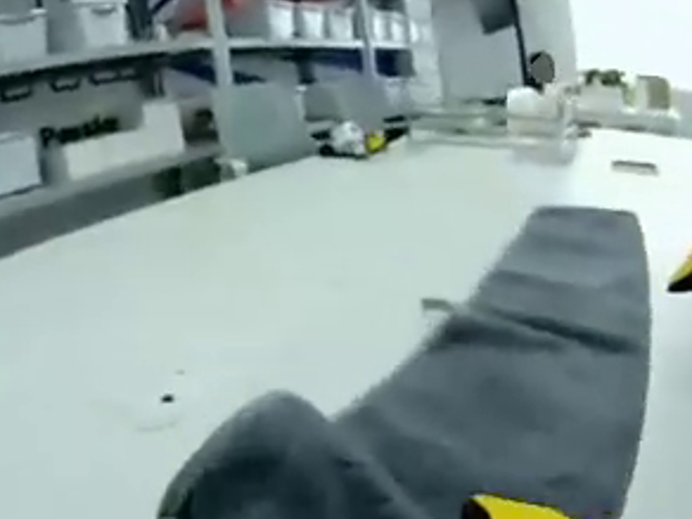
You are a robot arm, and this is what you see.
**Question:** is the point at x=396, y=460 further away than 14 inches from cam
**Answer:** no

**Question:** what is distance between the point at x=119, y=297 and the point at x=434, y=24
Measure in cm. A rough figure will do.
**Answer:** 594 centimeters

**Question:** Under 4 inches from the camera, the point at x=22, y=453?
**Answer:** no

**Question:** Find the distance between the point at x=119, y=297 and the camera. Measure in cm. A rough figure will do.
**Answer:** 51 centimeters

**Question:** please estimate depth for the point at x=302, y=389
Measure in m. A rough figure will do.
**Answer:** 0.33 meters

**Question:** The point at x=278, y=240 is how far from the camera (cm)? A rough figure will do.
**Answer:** 66 centimeters

